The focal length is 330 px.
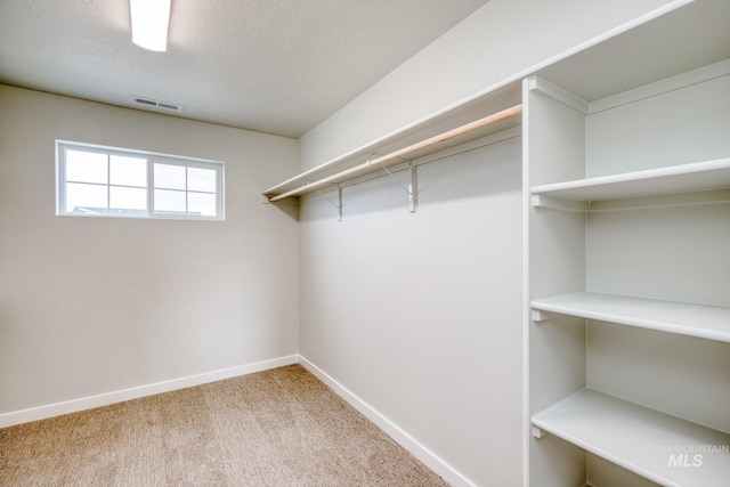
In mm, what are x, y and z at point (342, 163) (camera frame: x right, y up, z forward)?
(-165, 591, 2465)

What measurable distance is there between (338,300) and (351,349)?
0.45m

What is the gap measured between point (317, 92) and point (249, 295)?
2.12 m

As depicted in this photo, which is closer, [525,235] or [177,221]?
[525,235]

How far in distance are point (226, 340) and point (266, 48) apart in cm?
269

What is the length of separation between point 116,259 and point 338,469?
250cm

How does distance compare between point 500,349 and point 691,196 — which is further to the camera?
point 500,349

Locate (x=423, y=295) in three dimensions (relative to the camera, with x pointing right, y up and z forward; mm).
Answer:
(364, -325, 2066)

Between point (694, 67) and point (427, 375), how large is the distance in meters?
1.81

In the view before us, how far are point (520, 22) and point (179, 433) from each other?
3269mm

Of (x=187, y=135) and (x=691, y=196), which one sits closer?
(x=691, y=196)

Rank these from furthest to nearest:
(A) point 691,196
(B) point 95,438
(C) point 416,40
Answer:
(B) point 95,438 → (C) point 416,40 → (A) point 691,196

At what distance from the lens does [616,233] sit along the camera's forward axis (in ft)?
4.12

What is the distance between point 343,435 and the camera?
2.36 metres

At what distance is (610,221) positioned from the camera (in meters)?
1.27

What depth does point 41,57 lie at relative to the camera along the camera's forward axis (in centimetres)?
213

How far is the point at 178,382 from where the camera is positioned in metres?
3.14

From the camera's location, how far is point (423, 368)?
2.07m

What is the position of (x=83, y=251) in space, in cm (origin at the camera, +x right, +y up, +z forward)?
(-234, -7, 277)

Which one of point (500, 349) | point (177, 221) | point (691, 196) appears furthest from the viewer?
point (177, 221)

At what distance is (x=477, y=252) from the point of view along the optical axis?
1.73m

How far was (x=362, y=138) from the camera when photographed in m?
2.63

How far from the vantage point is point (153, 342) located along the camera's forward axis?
3051 mm
